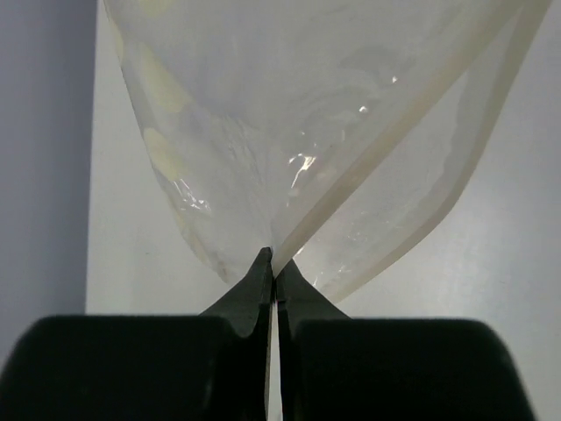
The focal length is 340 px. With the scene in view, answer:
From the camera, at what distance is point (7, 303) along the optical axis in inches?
15.67

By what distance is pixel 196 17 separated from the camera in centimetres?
29.9

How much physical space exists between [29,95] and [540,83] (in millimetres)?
474

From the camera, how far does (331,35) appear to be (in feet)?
0.942

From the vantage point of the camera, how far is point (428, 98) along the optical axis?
270 millimetres

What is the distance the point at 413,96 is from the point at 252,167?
0.152 meters

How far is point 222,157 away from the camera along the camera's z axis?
0.331 metres

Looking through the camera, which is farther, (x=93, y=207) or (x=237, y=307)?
(x=93, y=207)

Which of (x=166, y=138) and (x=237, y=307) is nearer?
(x=237, y=307)

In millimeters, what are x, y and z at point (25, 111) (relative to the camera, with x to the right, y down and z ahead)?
(-278, -111, 367)

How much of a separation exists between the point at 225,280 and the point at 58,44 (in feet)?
1.065

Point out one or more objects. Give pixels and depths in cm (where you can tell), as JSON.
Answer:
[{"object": "zipper", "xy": [379, 147], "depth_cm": 28.8}, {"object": "small clear crinkly zip-top bag", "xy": [264, 132]}]

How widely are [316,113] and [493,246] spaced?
7.08 inches

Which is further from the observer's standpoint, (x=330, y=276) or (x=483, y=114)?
(x=330, y=276)

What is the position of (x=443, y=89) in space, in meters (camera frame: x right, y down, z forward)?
(0.127, -0.098, 0.266)

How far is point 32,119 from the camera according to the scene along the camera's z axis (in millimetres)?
375

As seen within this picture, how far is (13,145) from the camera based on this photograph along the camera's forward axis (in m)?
0.364

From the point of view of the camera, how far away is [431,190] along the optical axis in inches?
10.89
